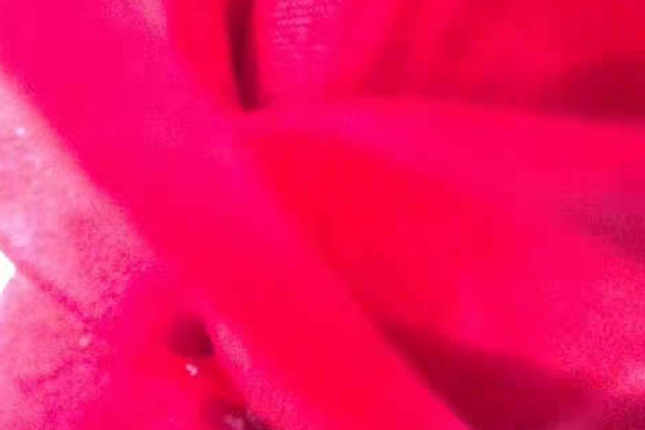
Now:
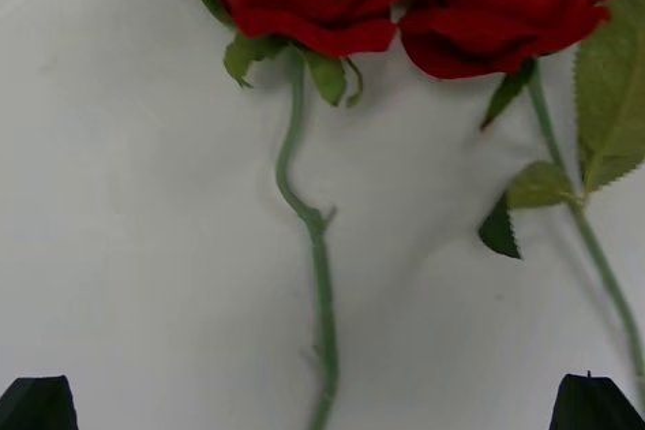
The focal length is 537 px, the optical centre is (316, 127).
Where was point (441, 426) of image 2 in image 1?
out of view
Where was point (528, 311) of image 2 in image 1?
out of view
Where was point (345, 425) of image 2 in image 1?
out of view
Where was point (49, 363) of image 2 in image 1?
out of view
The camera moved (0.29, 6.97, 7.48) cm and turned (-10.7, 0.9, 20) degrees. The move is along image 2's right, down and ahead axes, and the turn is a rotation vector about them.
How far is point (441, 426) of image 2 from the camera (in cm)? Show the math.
Same point in image 1: out of view, so can't triangulate
Estimated depth ≈ 25.0 cm
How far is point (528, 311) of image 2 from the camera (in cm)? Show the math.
Same point in image 1: out of view, so can't triangulate
Estimated depth ≈ 25.6 cm
